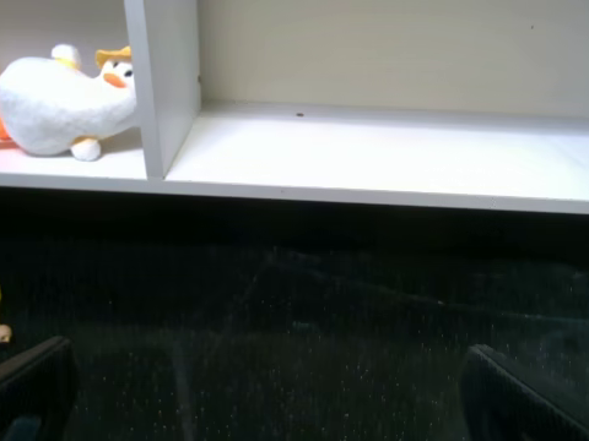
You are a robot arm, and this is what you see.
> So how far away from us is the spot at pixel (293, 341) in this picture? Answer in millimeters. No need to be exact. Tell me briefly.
It's roughly 299mm from the lens.
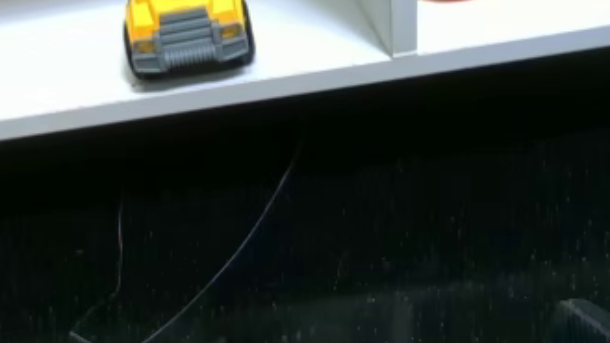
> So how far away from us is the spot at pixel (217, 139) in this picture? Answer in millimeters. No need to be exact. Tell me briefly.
It's roughly 436mm from the lens.
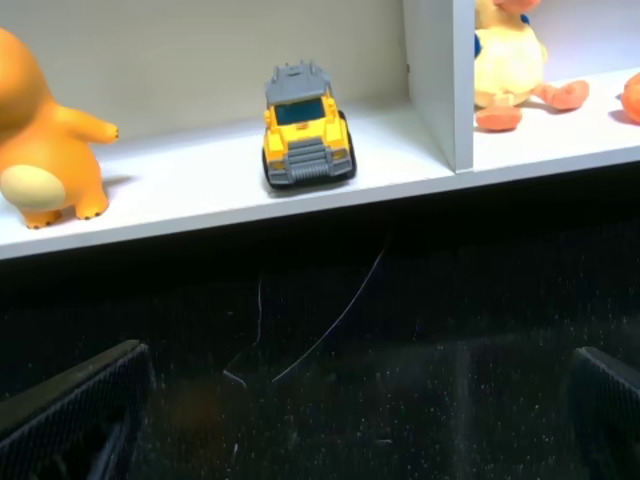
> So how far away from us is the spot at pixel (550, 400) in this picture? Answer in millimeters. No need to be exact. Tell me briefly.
It's roughly 242mm from the lens.
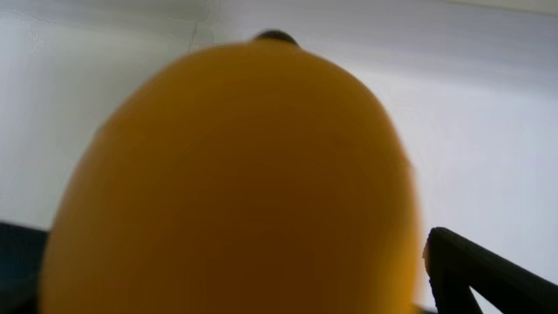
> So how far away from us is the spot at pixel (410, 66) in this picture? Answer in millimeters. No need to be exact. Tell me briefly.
It's roughly 185mm from the lens.
